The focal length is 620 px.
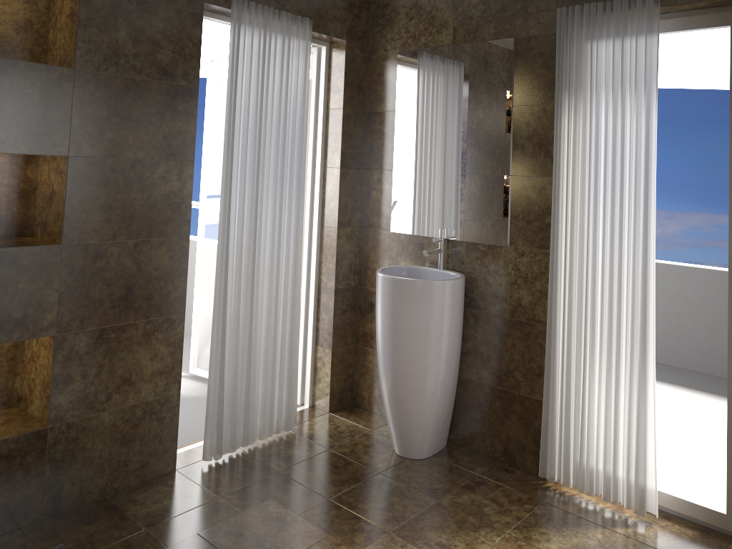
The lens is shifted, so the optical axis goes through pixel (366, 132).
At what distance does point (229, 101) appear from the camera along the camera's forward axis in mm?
3041

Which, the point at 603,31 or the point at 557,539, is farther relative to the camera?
the point at 603,31

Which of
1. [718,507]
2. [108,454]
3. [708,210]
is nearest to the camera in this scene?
[108,454]

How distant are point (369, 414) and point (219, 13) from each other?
243 cm

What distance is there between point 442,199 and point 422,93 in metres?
0.63

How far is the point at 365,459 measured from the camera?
305 centimetres

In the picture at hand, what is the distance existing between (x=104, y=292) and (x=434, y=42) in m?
2.13

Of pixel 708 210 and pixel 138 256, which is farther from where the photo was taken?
pixel 708 210

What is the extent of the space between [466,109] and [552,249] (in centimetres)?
87

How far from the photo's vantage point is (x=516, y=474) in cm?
296

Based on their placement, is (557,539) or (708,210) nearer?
(557,539)

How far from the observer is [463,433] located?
3233 millimetres

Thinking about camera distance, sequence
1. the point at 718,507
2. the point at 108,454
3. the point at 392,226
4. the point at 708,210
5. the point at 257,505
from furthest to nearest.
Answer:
1. the point at 708,210
2. the point at 392,226
3. the point at 718,507
4. the point at 108,454
5. the point at 257,505

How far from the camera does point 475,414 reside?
3.19 meters

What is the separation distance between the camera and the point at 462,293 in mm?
3127

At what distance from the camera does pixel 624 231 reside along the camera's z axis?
109 inches

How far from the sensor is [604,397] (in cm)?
277

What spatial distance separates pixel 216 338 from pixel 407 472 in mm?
1104

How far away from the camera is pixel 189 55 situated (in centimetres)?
293

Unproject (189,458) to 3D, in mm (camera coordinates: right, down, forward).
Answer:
(-852, 1570, 2974)

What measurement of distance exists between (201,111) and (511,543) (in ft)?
55.4

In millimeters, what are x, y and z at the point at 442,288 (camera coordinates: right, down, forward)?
(371, 760, 3010)

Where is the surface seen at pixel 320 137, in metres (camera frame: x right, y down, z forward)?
(-0.28, 0.03, 3.78)
